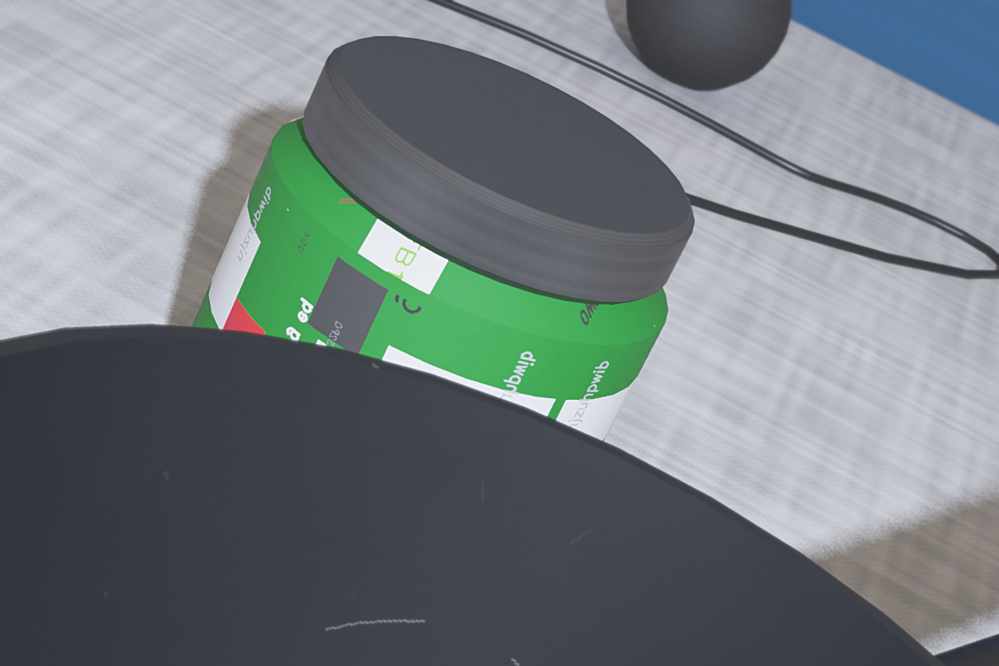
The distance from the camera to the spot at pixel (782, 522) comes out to 61 cm.
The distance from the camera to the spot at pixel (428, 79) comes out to 47 cm.
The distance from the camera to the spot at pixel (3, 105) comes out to 62 cm.
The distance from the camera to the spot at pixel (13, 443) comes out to 33 cm.
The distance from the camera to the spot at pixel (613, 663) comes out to 37 cm.
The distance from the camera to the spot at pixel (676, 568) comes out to 37 cm.
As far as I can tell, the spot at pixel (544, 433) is 36 cm from the camera.
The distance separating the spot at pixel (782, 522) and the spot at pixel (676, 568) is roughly 24 cm.
